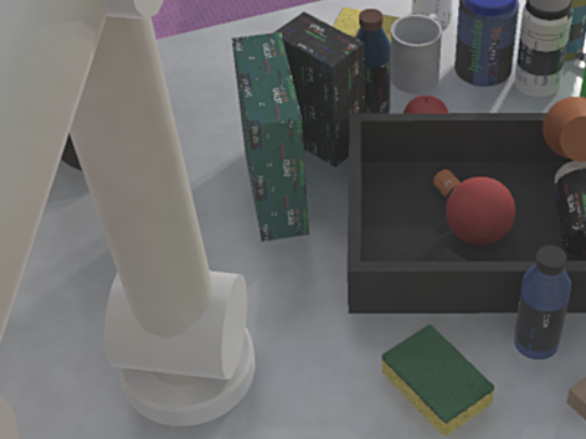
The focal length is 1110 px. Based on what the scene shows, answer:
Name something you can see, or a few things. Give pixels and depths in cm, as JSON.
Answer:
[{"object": "mug", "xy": [416, 60], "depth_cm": 147.6}, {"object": "jar", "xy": [543, 41], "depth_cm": 142.5}]

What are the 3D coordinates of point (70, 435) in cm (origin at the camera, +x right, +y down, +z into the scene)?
(-23.1, 22.6, 117.5)

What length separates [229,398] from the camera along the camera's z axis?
116.6 centimetres

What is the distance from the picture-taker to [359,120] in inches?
54.13

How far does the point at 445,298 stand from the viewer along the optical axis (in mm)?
1235

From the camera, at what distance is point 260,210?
1.305 m

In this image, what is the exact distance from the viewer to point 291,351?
1.232 meters

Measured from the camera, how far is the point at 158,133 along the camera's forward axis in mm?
890

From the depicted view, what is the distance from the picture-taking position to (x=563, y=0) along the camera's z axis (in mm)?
1408

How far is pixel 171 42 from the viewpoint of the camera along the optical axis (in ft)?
5.319

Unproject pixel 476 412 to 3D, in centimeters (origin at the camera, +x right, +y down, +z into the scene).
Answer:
(19.3, 20.4, 115.4)

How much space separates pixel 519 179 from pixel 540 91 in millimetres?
163
